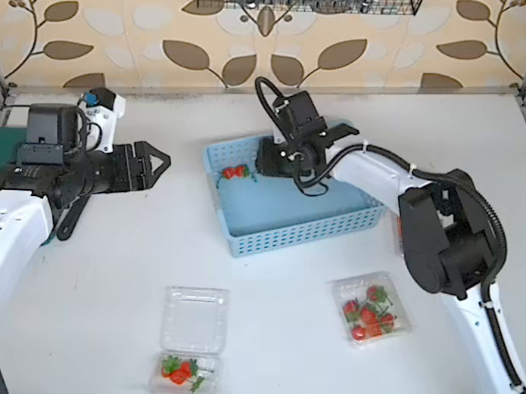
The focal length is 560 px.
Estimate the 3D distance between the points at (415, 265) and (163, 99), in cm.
72.2
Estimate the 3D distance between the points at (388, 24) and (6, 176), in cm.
83.1
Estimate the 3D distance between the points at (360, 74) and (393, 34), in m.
0.12
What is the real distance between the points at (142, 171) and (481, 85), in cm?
87.3
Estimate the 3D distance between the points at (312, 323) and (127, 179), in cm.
39.7
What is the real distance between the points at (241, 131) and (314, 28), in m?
0.27
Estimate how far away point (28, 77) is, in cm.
126.0
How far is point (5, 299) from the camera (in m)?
0.52
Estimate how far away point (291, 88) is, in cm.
127.8
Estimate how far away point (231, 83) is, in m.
1.28
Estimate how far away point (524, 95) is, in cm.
125.2
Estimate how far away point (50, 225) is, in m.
0.61
